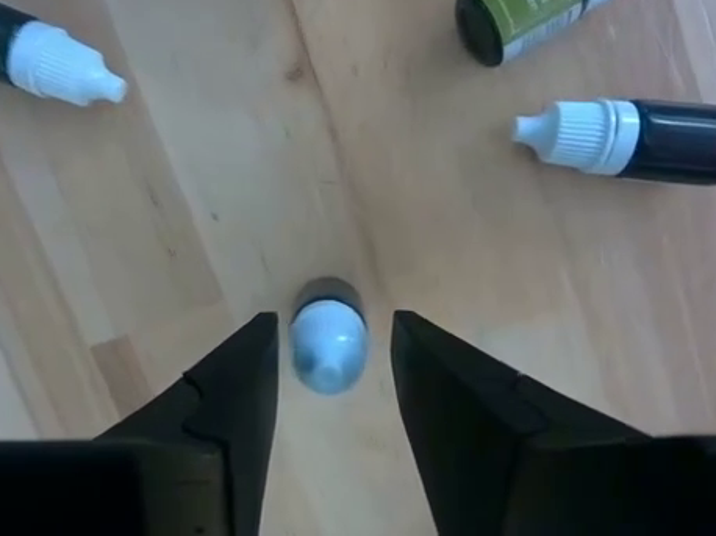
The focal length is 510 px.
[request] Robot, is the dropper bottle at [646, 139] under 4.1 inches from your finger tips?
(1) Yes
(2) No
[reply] 1
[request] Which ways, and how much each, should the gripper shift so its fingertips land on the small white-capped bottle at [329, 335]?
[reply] 0.1 inches left; 0.2 inches up; 0.2 inches back
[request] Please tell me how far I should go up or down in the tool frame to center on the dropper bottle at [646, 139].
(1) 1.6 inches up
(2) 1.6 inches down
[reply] 1
